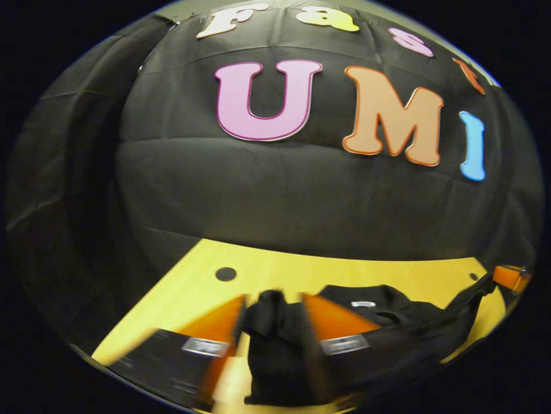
**Question:** Where in the image can you see the yellow wooden table?
**Answer:** (272, 270)

**Question:** camera to the surface at (144, 114) distance pls
**Answer:** 16.4 inches

**Question:** The surface at (183, 199) nearer to the lens than the surface at (152, 298)? Write 1 for yes and 0 for no.
**Answer:** 0

